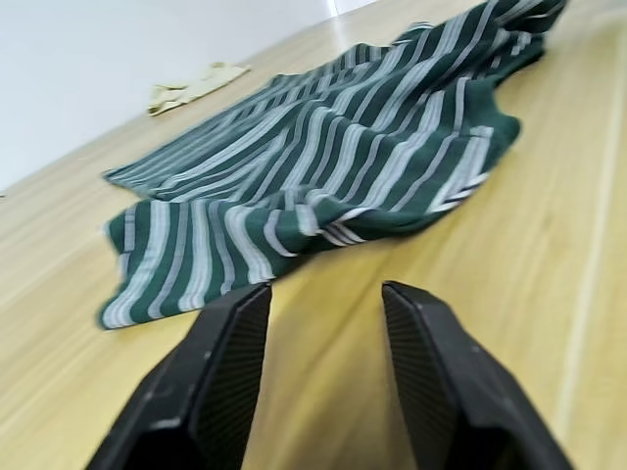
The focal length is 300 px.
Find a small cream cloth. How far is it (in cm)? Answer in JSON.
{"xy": [167, 97], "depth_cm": 59.1}
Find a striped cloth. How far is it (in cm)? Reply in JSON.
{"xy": [354, 151], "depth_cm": 18.0}
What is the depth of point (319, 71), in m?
0.363
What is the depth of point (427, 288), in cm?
11.4
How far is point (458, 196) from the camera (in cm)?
13.9
